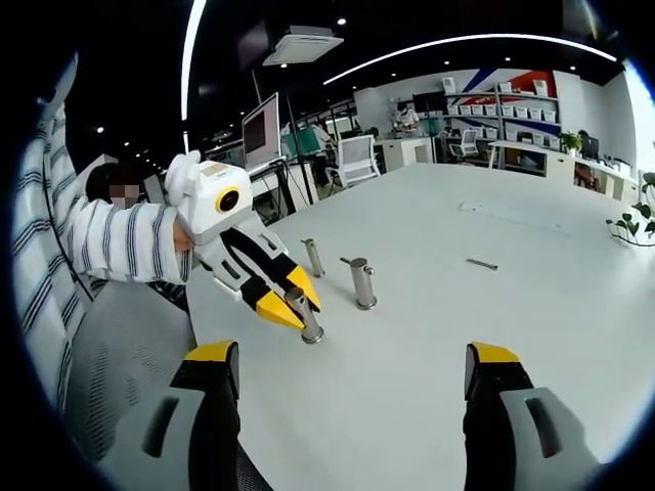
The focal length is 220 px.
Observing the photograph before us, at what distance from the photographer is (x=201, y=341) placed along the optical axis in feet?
0.83

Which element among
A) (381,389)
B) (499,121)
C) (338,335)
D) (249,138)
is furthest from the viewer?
(499,121)

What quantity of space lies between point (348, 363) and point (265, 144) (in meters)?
0.76

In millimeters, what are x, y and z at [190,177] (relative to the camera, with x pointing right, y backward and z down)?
(-129, -145, -62)

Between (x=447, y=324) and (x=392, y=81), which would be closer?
(x=447, y=324)

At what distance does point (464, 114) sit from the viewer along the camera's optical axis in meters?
3.69

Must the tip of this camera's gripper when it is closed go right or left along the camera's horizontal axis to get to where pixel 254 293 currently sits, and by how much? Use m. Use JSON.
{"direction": "left", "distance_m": 0.082}

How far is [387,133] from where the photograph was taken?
5050 mm

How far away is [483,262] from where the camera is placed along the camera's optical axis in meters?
0.28

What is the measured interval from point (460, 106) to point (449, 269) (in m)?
5.41

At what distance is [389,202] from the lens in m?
0.59

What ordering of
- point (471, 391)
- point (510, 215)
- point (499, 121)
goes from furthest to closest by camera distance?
point (499, 121) → point (510, 215) → point (471, 391)

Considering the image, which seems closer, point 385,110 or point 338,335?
point 338,335

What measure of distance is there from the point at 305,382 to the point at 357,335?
0.256 ft

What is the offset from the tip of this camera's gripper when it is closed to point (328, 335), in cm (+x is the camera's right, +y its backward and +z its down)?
(-2.0, -11.1, 3.5)

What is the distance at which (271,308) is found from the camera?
180mm

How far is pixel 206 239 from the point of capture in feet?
0.58

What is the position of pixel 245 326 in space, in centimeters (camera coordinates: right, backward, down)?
(-13.6, -27.0, 10.7)

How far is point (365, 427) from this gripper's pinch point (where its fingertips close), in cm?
8.6

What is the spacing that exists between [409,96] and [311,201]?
15.585 ft

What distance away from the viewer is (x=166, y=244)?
20.4 centimetres

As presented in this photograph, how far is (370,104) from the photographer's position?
505.7cm

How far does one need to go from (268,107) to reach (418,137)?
11.902 ft

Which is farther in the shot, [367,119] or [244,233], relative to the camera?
[367,119]

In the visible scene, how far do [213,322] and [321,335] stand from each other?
0.19m

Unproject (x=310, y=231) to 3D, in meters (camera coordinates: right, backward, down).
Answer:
(-0.074, -0.512, -0.045)

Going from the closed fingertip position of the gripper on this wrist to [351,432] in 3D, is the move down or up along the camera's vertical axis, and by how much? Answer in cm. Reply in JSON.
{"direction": "down", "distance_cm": 8.8}
